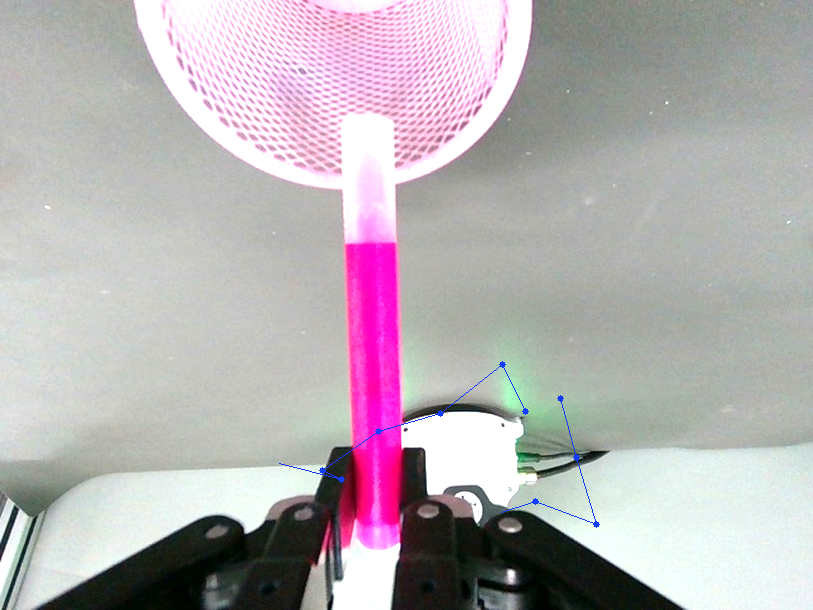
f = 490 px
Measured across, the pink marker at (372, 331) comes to 15 mm.
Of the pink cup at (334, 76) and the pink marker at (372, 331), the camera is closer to the pink marker.
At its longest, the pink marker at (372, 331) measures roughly 127 mm.
